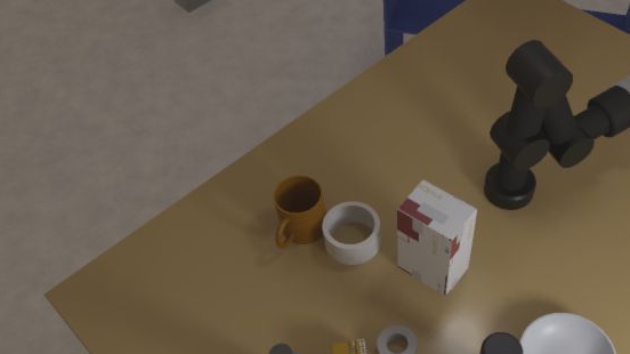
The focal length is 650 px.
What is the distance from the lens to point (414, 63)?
4.343ft

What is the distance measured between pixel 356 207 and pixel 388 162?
0.15 meters

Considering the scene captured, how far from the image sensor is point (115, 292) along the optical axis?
41.74 inches

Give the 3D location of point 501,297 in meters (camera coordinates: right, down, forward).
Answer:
(0.289, 0.186, 0.972)

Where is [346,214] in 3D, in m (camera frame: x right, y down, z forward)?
(0.053, 0.062, 1.073)

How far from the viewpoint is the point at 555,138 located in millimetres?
989

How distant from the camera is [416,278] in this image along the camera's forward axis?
1.01 m

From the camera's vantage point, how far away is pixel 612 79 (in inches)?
48.71

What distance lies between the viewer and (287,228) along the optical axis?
1055 mm

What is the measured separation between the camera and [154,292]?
1052mm

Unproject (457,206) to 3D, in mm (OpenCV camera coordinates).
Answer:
(200, 41, 894)

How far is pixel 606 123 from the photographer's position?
101.0 centimetres

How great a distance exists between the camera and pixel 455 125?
3.957 ft
